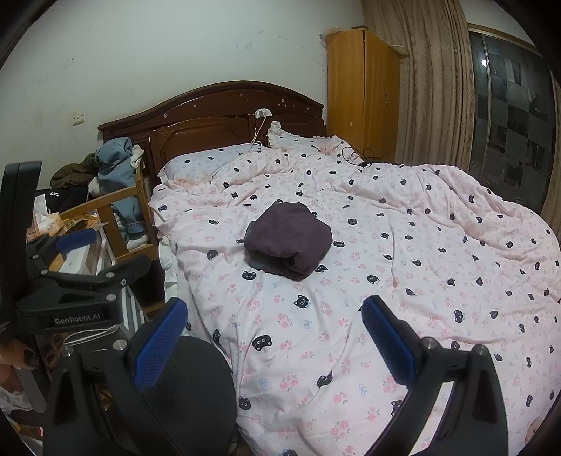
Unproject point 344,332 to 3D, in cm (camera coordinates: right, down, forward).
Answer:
(11.8, 16.4, 32.5)

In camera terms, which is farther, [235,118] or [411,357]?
[235,118]

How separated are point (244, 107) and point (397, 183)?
3.683 feet

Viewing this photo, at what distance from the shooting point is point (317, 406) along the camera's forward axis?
220 mm

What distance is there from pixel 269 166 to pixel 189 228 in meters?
0.639

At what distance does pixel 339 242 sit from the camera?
576 mm

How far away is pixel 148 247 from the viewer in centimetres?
72.9

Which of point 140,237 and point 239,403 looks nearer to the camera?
point 239,403

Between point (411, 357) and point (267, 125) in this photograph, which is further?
point (267, 125)

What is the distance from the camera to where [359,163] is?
129.3 cm

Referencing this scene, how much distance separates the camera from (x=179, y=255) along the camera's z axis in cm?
52.7

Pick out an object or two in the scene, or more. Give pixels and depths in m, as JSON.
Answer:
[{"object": "pink cat-print duvet", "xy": [403, 246], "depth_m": 0.555}, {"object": "dark headboard", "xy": [214, 119], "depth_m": 1.219}, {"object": "folded dark purple-grey garment", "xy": [289, 240], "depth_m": 0.454}]

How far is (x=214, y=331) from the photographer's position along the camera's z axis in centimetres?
36.7

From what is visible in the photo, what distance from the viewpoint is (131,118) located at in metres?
0.930

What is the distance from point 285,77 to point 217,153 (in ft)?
3.136

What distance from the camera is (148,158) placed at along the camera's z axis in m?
1.088

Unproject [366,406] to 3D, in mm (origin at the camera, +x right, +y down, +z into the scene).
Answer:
(128, 238, 209)

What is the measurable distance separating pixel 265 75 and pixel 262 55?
17.4 cm
